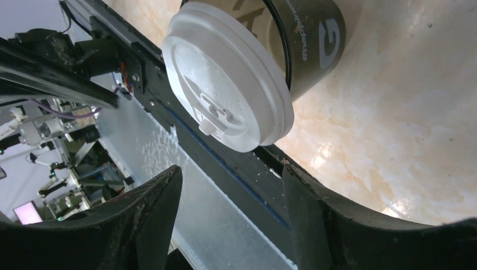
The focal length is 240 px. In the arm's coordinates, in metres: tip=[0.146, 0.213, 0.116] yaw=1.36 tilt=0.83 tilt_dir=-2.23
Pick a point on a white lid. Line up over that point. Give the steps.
White lid: pixel (225, 76)
Spot straight below the gripper: (318, 115)
Gap right in the picture ≈ 0.006 m (measured parallel to the ground, though from here the point appears left of the landing spot)
Gap up in the picture ≈ 0.062 m
Picture right, in the arm's axes = (cos(yaw), sin(yaw)) = (cos(1.36), sin(1.36)) = (0.209, 0.978)
Picture up, in the arm's axes = (-sin(yaw), cos(yaw)) = (-0.978, 0.209)
Move = gap right × picture right + gap up × picture up = 0.006 × (0.209, 0.978) + 0.062 × (-0.978, 0.209) = (-0.059, 0.019) m
New position = tip + move = (0.146, 0.213) + (-0.059, 0.019) = (0.087, 0.232) m
Distance to move = √((-0.059)² + 0.019²) = 0.062 m
Already lined up (within 0.02 m)? 0.062 ≥ 0.02, so no
